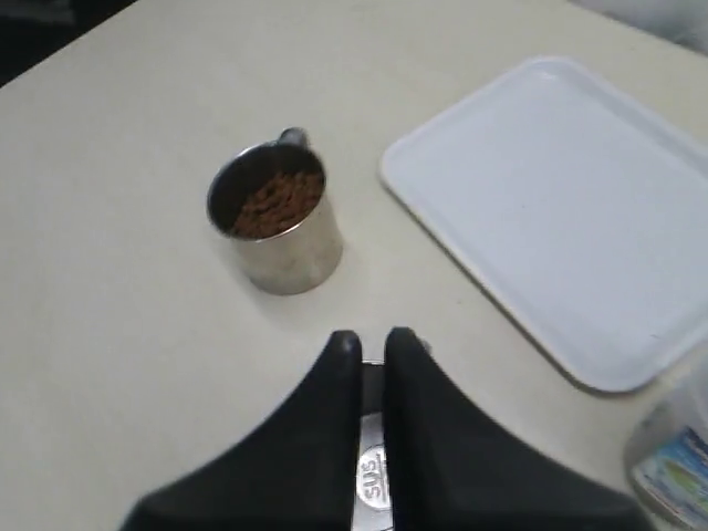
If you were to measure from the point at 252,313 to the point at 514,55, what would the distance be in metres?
0.348

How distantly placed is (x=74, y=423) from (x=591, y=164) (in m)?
0.435

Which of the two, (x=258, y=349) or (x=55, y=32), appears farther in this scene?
(x=55, y=32)

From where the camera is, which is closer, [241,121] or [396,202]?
[396,202]

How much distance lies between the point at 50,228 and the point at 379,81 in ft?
1.101

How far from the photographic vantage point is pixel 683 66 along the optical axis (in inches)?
19.13

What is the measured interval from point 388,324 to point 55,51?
549 mm

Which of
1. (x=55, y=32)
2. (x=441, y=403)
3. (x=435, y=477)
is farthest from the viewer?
(x=55, y=32)

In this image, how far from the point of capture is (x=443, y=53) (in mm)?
547

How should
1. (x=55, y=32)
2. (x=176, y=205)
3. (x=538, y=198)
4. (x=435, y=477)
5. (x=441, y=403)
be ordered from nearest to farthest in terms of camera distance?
(x=435, y=477), (x=441, y=403), (x=538, y=198), (x=176, y=205), (x=55, y=32)

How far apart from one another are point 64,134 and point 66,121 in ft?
0.066

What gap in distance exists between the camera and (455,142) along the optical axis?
1.563 ft

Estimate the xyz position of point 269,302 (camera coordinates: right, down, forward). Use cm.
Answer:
(-6.5, 4.5, 41.8)

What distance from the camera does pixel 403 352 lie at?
0.101 meters

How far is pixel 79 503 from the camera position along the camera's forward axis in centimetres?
35.5

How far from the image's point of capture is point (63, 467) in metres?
0.370

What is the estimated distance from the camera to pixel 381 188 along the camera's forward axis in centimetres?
46.4

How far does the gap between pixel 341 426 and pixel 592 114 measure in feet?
1.527

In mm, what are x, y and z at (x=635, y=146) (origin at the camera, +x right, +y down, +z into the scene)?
(228, -78, 445)

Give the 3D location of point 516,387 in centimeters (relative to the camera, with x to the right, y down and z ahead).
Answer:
(10.6, 9.4, 35.7)

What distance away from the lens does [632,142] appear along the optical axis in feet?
1.471

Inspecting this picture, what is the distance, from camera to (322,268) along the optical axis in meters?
0.408

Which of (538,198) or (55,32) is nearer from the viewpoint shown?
(538,198)
